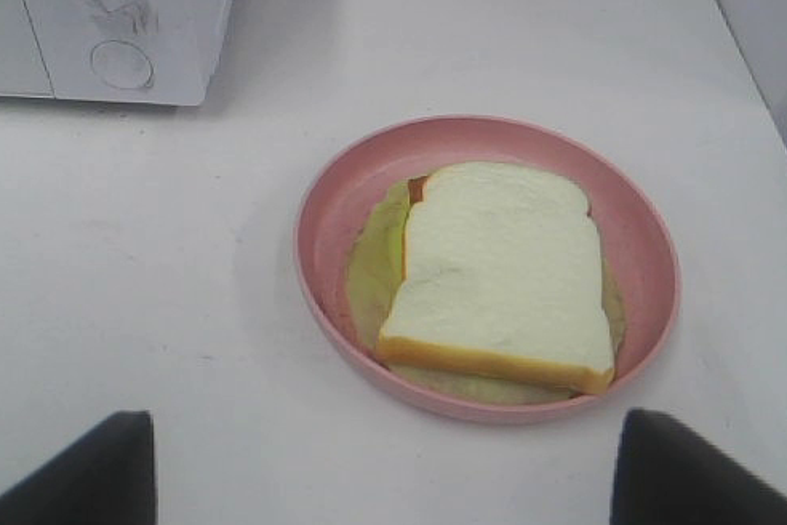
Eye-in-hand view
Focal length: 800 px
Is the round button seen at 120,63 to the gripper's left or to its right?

left

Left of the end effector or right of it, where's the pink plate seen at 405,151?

right

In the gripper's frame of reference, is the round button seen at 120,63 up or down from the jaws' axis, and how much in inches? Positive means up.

+0.4

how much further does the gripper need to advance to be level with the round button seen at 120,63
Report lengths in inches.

15.8

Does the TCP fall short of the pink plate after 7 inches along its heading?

yes

